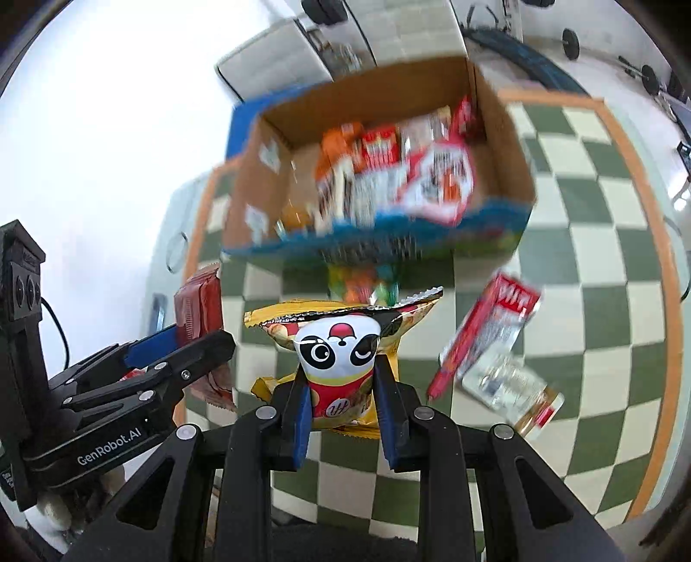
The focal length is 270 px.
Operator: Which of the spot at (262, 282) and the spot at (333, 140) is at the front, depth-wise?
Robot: the spot at (333, 140)
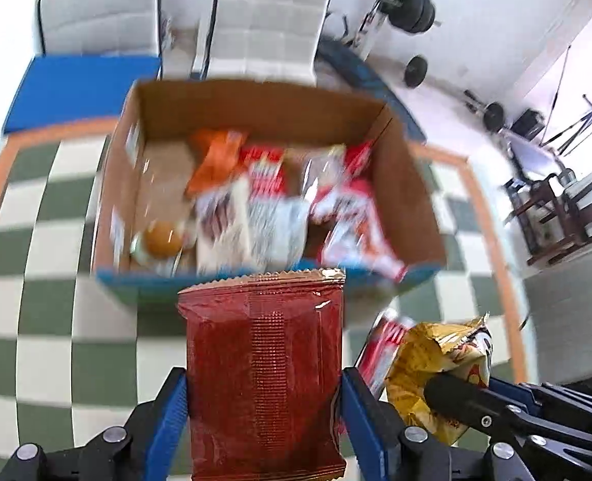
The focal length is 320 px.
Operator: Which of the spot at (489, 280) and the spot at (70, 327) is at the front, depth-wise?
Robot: the spot at (70, 327)
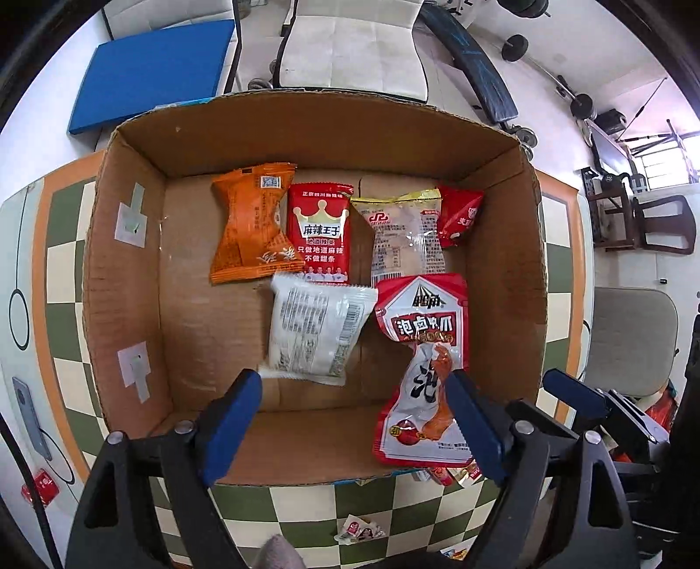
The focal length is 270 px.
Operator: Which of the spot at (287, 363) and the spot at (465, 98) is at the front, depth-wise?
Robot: the spot at (287, 363)
